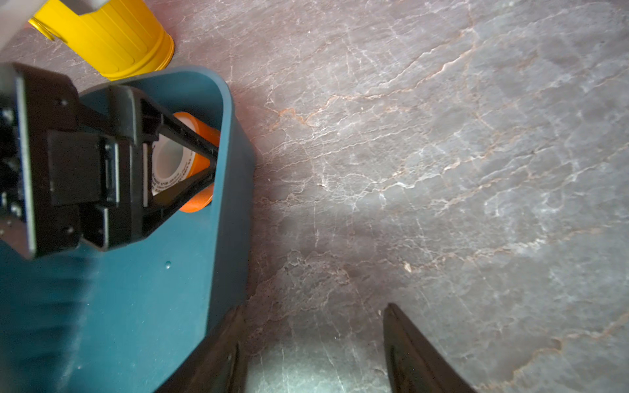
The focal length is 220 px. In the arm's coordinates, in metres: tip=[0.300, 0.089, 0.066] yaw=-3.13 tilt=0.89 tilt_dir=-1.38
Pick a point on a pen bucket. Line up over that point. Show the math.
Pen bucket: pixel (112, 44)
Going straight down, the gripper lands at: (330, 311)
Error right in the image ≈ -0.213 m
Error up in the image ≈ 0.230 m
Image right, in the arm's axes = (cos(yaw), sin(yaw)) = (cos(-3.13), sin(-3.13)) = (-1.000, -0.012)
Image up, in the arm's axes = (-sin(yaw), cos(yaw)) = (0.012, -1.000)
Move = error right * image right + error up * image up = -0.213 * (-1.000, -0.012) + 0.230 * (0.012, -1.000) = (0.216, -0.227) m
New position = tip + move = (0.300, 0.089) + (0.216, -0.227) = (0.516, -0.138) m
Length of the move = sqrt(0.216^2 + (-0.227)^2) = 0.313 m
Lined up already (within 0.02 m)? 0.313 >= 0.02, so no
